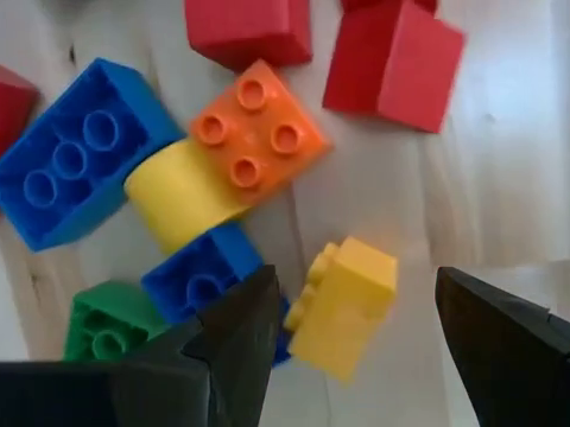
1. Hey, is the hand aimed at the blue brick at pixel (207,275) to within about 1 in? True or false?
False.
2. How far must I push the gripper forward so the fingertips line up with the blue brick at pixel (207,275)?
Close to 1.1 cm.
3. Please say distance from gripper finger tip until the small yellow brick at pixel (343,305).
Something like 0.8 cm.
